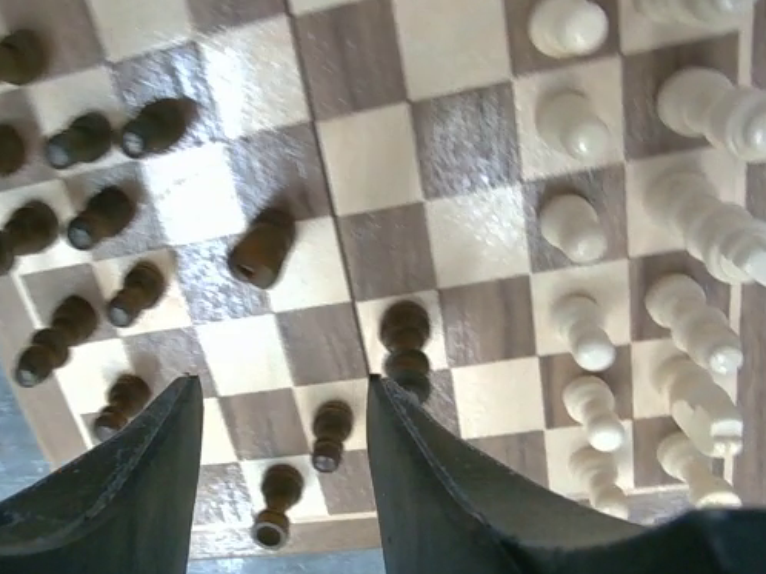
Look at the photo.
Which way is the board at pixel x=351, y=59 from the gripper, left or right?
Right
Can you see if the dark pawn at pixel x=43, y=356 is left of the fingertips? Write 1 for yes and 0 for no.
1
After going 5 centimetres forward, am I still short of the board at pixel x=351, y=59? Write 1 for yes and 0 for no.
1
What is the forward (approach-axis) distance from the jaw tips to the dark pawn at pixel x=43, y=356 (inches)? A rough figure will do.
2 inches
